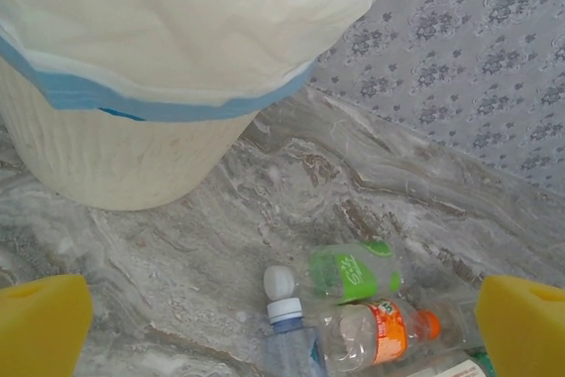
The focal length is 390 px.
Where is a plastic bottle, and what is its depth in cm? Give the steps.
Position in the image: (350, 272)
Endpoints: (263, 281), (401, 268)
Apparent size = √((401 - 263)² + (281 - 268)²) = 139 px
Actual size ≈ 14.8 cm
Depth = focal length · actual size / apparent size = 390 · 14.8 / 139 = 41.5 cm
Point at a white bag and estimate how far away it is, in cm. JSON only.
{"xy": [207, 9], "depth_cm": 15.9}
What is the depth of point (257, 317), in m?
0.387
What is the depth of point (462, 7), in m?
0.477
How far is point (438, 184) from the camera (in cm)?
60.3
